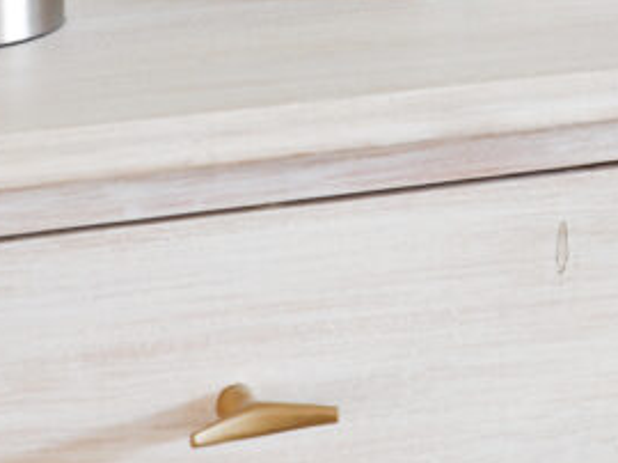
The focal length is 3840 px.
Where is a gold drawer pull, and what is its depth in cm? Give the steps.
Location: (259, 418)
Endpoints: (193, 434), (335, 411)
Size in pixels = sqrt((335 - 193)^2 + (434 - 411)^2) = 144 px
Real size: about 6.6 cm
Depth = focal length * real size / size in pixels = 3840 * 6.6 / 144 = 176.0 cm
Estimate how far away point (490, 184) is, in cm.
180.3
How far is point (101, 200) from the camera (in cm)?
173.0
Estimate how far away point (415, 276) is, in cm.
179.3
